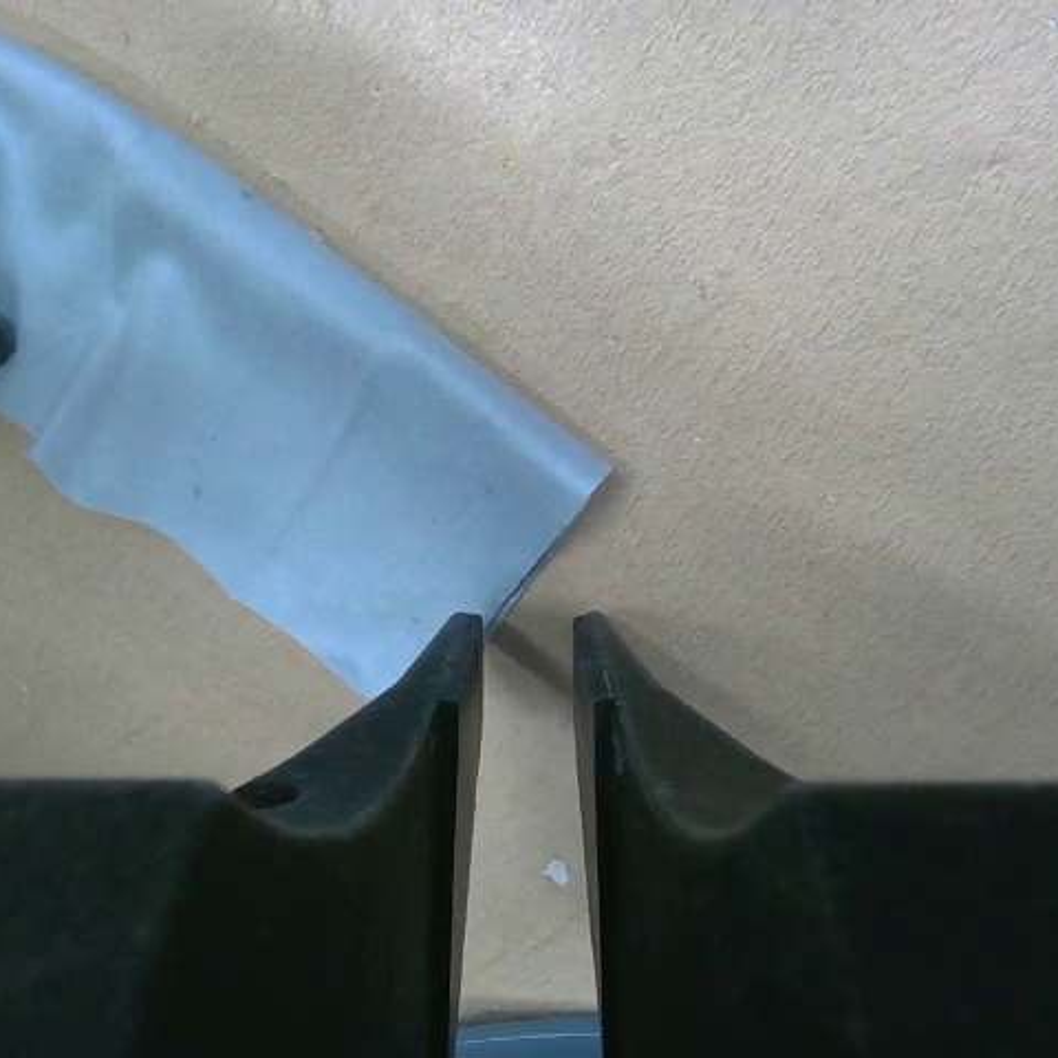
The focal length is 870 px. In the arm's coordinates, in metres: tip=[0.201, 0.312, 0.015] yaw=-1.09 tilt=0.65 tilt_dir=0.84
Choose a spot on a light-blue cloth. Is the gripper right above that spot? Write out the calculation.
Light-blue cloth: pixel (208, 384)
Going straight down, the gripper lands at: (535, 621)
Offset right in the image ≈ -0.058 m
Offset up in the image ≈ 0.042 m
Image right, in the arm's axes = (cos(yaw), sin(yaw)) = (cos(-1.09), sin(-1.09)) = (0.462, -0.887)
Image up, in the arm's axes = (-sin(yaw), cos(yaw)) = (0.887, 0.462)
Move = offset right × image right + offset up × image up = -0.058 × (0.462, -0.887) + 0.042 × (0.887, 0.462) = (0.010, 0.071) m
Goal = tip + move = (0.201, 0.312) + (0.010, 0.071) = (0.211, 0.383) m
Distance to move = √(0.010² + 0.071²) = 0.072 m
Lined up (within 0.02 m)? 0.072 ≥ 0.02, so no
